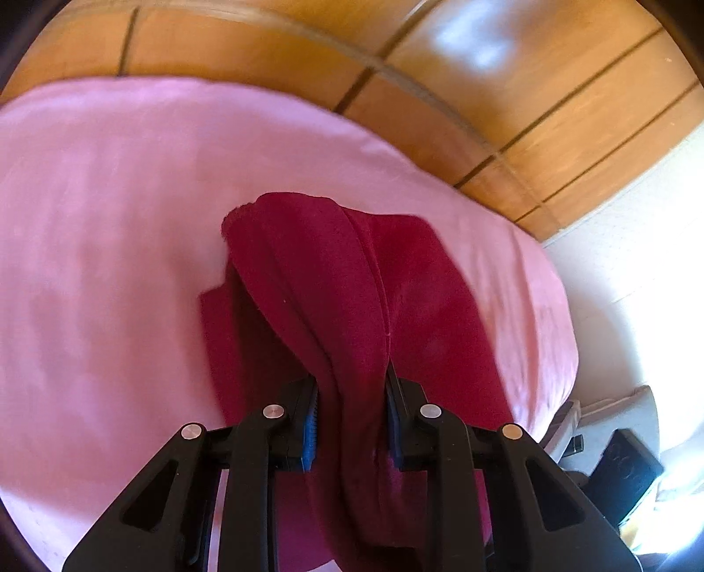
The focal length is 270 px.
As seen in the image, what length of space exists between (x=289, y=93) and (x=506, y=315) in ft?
1.72

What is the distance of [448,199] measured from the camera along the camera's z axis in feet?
1.59

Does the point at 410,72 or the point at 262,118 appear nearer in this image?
the point at 262,118

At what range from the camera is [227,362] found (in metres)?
0.15

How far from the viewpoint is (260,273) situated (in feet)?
0.40

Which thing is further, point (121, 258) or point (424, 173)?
point (424, 173)

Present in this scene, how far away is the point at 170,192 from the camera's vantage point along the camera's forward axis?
0.590 feet

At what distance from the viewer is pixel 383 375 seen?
101 millimetres

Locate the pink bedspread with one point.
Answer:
[110, 211]

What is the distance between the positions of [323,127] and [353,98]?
0.10m

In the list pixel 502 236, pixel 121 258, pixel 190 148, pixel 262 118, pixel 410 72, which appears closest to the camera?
pixel 121 258

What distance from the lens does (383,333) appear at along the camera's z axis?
0.370 feet

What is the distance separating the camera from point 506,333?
390 mm

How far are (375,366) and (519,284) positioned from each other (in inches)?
21.69

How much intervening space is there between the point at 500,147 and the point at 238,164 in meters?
0.58

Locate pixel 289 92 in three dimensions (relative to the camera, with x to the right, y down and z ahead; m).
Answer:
(-0.100, -0.325, 0.343)

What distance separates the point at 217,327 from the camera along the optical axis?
0.16 metres

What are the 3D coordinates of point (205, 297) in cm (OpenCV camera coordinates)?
(-10.2, 0.4, 17.0)
